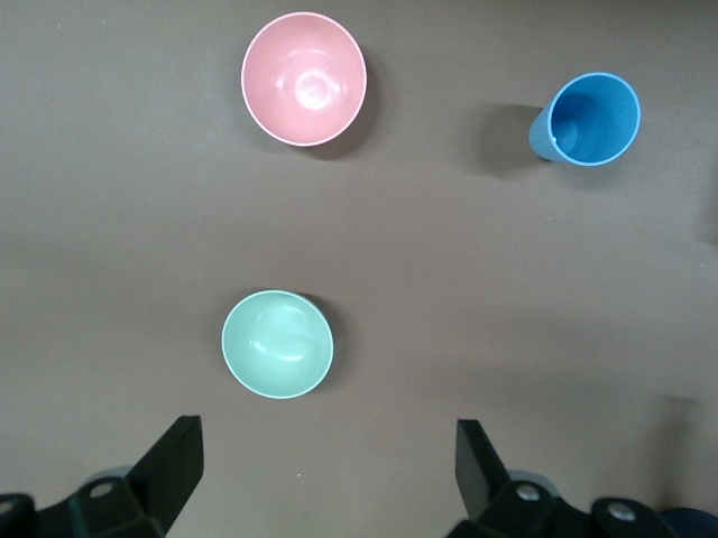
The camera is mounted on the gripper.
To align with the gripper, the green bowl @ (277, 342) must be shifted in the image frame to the right.
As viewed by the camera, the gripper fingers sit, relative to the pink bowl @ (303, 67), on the right.
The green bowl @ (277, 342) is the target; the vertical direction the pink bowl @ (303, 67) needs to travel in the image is down.
